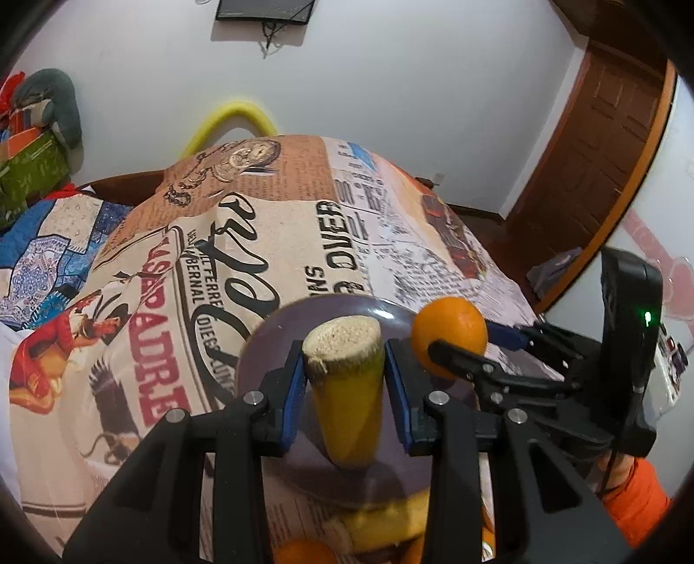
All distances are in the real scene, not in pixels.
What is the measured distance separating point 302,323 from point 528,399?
0.18 meters

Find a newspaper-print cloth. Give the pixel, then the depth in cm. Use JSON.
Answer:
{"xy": [216, 260], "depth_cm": 25.8}

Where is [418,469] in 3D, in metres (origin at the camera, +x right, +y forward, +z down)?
(0.050, 0.149, 0.134)

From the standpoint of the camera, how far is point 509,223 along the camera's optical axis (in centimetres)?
194.0

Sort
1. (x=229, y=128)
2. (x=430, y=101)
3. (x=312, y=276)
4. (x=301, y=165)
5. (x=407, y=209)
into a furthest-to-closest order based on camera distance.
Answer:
(x=430, y=101)
(x=229, y=128)
(x=407, y=209)
(x=301, y=165)
(x=312, y=276)

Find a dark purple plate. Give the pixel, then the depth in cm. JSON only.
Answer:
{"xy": [277, 339], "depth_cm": 20.7}

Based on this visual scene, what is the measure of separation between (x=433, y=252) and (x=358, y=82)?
112.2 centimetres

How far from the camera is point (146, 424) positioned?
0.12 meters

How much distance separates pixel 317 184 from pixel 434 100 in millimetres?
1276

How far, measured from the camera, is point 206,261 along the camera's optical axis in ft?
0.81

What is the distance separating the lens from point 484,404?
0.12m

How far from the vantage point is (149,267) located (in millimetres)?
242

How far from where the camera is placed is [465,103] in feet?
4.01

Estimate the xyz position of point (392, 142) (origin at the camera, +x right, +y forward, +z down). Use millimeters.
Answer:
(252, 1351, -775)

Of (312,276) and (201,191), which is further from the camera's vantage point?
(201,191)

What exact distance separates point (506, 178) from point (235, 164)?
2.12m

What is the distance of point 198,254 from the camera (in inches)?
9.76

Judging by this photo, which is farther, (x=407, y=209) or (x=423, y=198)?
(x=423, y=198)

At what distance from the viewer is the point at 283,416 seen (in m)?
0.07
